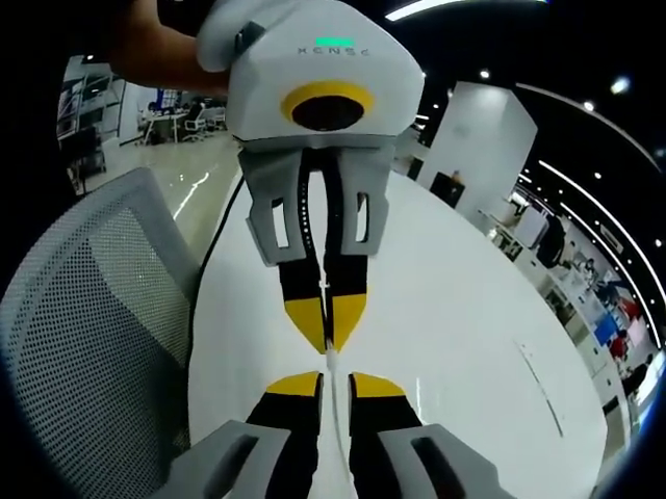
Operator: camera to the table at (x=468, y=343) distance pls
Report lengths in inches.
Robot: It's roughly 12.1 inches from the lens.
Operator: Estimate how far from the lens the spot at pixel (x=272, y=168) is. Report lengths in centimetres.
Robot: About 11.2 centimetres.
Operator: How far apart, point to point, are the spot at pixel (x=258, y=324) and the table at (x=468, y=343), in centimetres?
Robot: I get 33.1 centimetres.
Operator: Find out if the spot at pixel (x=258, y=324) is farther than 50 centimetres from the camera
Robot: no
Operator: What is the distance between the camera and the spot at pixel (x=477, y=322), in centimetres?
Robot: Its depth is about 36.3 centimetres.
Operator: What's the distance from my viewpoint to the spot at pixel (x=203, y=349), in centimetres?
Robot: 18.3 centimetres from the camera.
